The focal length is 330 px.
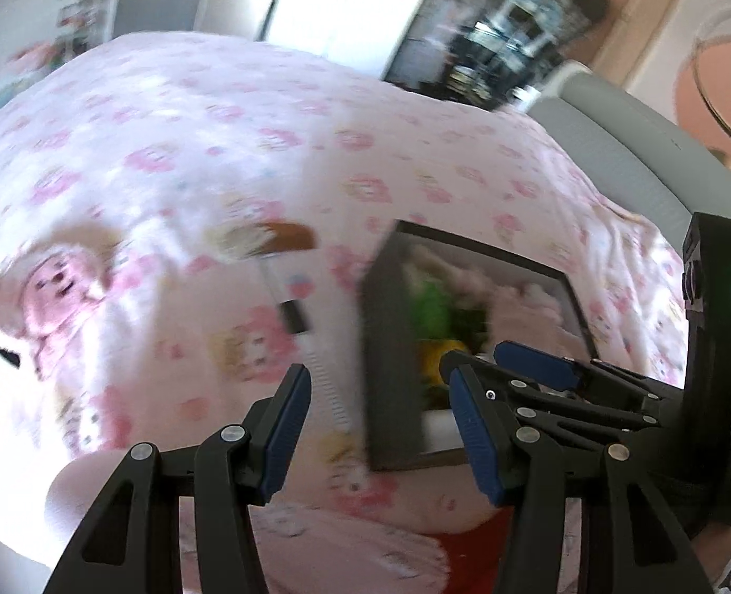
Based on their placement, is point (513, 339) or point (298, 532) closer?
point (298, 532)

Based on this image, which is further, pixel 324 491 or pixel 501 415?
pixel 324 491

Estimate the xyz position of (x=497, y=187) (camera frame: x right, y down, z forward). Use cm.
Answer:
(31.8, -26.5, 70.9)

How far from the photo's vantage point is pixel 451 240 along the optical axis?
0.369 meters

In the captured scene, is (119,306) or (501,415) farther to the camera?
(119,306)

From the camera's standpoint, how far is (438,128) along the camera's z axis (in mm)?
892

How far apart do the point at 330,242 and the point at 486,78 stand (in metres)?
2.005

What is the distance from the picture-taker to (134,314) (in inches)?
10.43

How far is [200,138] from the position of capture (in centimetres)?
46.2

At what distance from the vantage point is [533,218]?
0.624 m

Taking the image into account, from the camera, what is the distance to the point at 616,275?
1.771 feet

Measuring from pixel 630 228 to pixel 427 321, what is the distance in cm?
71.8

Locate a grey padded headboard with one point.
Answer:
(643, 155)

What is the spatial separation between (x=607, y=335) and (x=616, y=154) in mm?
796

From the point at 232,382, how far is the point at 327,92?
2.671ft

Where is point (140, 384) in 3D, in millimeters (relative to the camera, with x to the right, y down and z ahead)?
(-203, 79, 233)

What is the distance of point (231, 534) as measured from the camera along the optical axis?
0.151 ft

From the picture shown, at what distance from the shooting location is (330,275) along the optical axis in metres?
0.395
